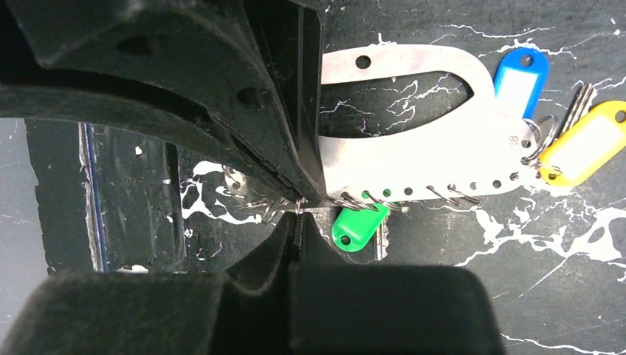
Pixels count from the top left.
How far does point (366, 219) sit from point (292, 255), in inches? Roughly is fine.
~3 in.

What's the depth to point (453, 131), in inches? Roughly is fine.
~6 in.

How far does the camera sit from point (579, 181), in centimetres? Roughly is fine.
~16 cm.

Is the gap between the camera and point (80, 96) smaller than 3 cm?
No.

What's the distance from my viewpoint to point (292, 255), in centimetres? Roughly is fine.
~9 cm.

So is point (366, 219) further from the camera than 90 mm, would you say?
Yes.

